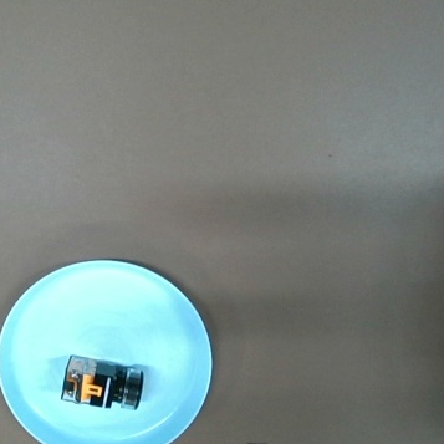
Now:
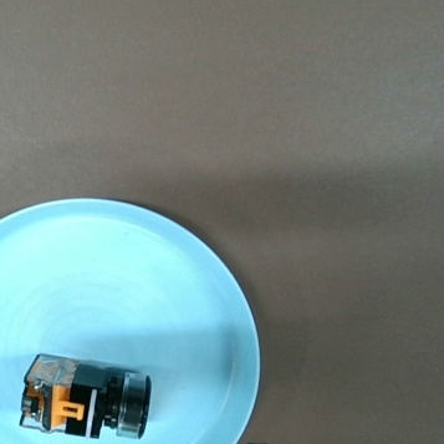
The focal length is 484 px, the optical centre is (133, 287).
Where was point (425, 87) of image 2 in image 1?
[313, 196]
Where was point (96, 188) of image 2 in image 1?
[111, 252]
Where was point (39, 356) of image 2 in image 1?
[71, 356]
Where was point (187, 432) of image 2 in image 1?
[166, 407]
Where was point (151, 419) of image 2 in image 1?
[143, 398]
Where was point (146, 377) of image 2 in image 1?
[140, 371]
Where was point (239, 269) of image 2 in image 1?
[200, 303]
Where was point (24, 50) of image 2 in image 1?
[68, 168]
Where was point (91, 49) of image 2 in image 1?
[110, 168]
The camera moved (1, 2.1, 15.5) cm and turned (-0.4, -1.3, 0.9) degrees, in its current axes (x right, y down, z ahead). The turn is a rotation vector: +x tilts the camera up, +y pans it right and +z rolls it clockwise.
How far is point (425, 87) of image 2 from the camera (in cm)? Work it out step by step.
In image 1: (313, 196)
Lens distortion: too large to triangulate
Estimated depth ≈ 24.3 cm
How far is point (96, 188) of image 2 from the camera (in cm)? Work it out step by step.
In image 1: (111, 252)
Lens distortion: small
Without the rotation = (111, 252) rotated by (0.4, 1.3, -0.9) degrees = (121, 249)
Shift in y = 249 - 188 = 61 px
Pixels from centre = 249 - 287 = -38 px
Depth = (focal length * move down - pixels from centre * move ahead) / shift = (484 * 2.1 - (-38) * 15.5) / 61 = (1016.4 - (-589)) / 61 = 1605.4 / 61 = 26.3 cm
